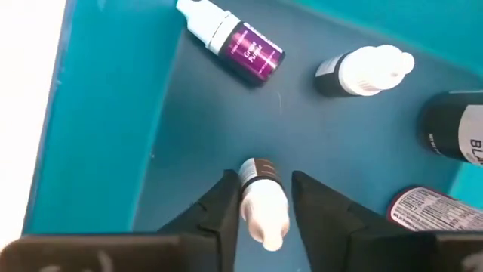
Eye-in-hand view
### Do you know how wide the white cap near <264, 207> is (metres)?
about 0.015 m

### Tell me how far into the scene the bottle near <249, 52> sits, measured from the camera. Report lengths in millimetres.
about 99 mm

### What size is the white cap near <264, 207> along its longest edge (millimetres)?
about 22 mm

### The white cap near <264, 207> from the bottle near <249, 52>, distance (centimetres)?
about 6.0 cm

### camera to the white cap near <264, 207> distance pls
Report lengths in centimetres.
about 7.9 cm

